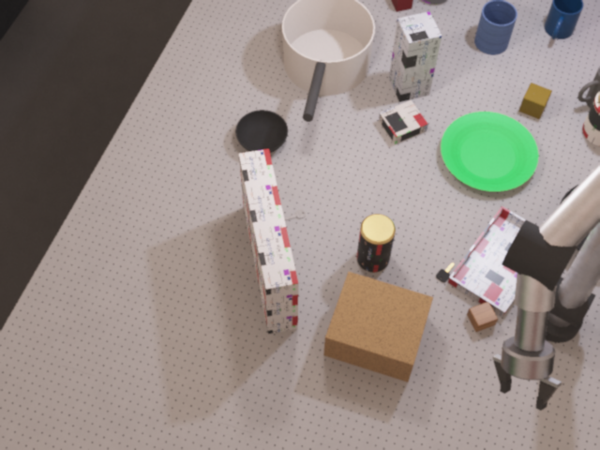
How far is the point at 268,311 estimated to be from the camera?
1.620 m

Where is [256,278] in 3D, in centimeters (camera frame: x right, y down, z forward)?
(-8.5, 10.5, 176.5)

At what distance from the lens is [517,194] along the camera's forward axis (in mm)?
1869

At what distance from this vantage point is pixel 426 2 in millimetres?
2131

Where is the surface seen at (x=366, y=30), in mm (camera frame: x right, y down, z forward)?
(147, -434, 2014)

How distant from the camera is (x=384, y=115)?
1.932 meters

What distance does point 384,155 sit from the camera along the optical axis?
1.917 meters

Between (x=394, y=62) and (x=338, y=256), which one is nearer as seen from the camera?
(x=338, y=256)

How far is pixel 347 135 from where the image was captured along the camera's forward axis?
6.370 feet

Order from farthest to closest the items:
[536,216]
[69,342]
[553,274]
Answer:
[536,216], [69,342], [553,274]

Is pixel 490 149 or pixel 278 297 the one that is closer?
pixel 278 297

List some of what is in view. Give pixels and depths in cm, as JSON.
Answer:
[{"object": "mug", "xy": [494, 34], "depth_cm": 200.2}, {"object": "cube", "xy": [535, 100], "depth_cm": 193.2}]

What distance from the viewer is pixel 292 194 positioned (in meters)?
1.864

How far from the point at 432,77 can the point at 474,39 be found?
0.205 metres

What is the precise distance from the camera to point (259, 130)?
1941mm

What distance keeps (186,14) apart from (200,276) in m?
0.691

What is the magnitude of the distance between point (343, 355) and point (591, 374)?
46.1cm

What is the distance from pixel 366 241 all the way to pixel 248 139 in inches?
15.84
